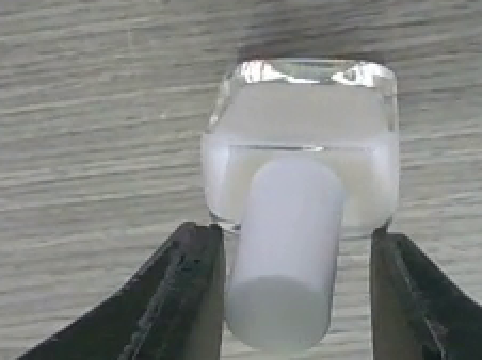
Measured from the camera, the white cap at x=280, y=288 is 13 cm away.
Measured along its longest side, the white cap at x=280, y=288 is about 3 cm.
